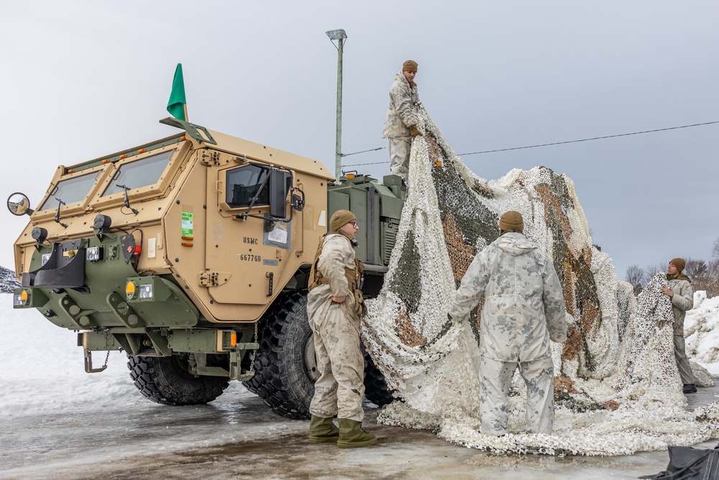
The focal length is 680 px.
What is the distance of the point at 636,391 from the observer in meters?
6.41

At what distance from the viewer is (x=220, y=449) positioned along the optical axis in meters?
5.24

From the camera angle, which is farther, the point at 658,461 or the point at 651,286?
the point at 651,286

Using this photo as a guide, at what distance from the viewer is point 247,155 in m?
6.14

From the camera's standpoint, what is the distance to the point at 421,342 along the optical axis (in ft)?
20.8

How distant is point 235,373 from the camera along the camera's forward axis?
19.1 ft

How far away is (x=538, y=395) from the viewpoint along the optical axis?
506 centimetres

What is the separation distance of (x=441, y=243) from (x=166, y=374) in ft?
11.2

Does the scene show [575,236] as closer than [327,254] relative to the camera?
No

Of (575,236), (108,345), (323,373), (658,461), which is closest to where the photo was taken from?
(658,461)

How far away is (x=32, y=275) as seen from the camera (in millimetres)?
6141

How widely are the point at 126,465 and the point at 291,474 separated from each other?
50.6 inches

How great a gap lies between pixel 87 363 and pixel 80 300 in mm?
995

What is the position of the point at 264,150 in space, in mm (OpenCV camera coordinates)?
(-895, -844, 6348)

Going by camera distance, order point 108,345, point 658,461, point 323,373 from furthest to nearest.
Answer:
point 108,345, point 323,373, point 658,461

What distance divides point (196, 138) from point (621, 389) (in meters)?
4.58

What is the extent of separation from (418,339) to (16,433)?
12.7ft

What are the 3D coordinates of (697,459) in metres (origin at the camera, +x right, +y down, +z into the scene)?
(1.86, 1.21, 3.72)

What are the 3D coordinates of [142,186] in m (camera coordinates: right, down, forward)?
(-1.90, -0.47, 5.92)

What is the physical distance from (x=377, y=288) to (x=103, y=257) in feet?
9.80

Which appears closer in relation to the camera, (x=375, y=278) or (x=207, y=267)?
(x=207, y=267)

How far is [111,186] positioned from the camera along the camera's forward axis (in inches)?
250

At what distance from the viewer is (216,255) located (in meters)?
5.73
